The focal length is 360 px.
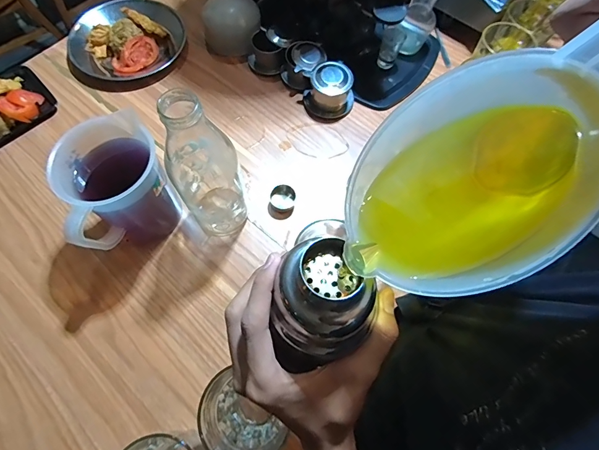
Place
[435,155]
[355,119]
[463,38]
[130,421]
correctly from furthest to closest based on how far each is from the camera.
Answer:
[463,38] > [355,119] > [130,421] > [435,155]

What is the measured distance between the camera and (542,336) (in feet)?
0.965

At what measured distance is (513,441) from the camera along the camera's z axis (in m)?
0.236

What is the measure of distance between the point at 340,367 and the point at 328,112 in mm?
493

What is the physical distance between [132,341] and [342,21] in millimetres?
638

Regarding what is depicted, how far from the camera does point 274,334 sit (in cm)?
25.6

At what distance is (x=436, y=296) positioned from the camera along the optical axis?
194mm

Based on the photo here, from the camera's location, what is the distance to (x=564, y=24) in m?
0.154

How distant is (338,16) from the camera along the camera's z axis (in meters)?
0.642

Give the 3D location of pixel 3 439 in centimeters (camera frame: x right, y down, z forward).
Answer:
(-35.9, 25.6, 46.5)

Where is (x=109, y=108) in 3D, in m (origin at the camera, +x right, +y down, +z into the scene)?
(-0.345, -0.215, 0.634)

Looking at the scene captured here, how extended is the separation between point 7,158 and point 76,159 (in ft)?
0.854

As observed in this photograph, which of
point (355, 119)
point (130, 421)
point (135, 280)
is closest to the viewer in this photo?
point (130, 421)

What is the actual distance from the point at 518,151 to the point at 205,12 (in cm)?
60.8

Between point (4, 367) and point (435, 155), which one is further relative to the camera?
point (4, 367)

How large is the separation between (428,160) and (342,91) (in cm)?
32.2

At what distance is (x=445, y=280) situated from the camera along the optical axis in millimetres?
203

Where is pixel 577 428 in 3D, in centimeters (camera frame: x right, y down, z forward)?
(15.3, 11.0, 21.1)

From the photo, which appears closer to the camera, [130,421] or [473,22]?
[130,421]

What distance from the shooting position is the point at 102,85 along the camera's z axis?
0.654 m

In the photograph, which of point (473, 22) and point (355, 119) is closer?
point (355, 119)

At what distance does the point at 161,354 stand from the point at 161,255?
0.136 meters

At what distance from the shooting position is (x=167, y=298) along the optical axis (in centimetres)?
52.5
